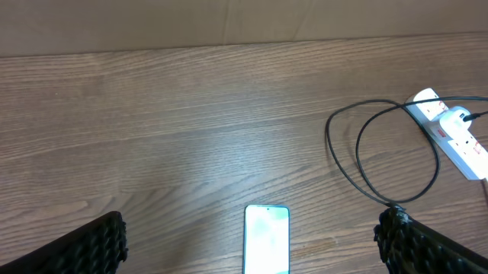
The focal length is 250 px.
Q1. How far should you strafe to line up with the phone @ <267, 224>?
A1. Right by 0.038 m

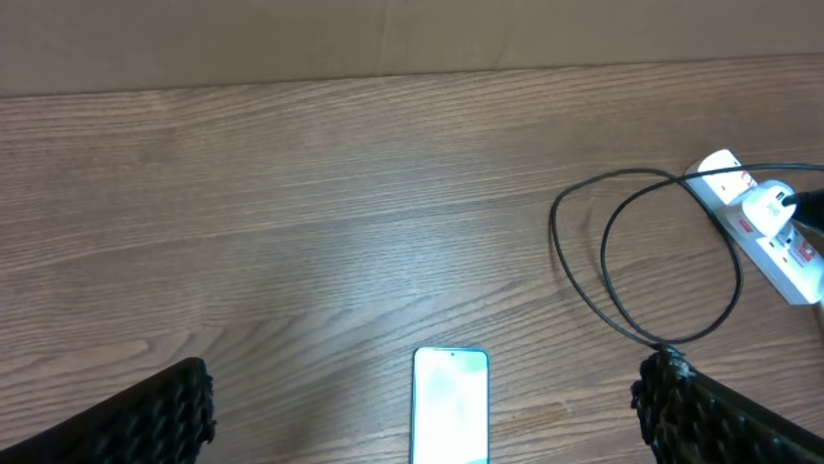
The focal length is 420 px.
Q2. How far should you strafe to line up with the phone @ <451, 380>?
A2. Right by 0.038 m

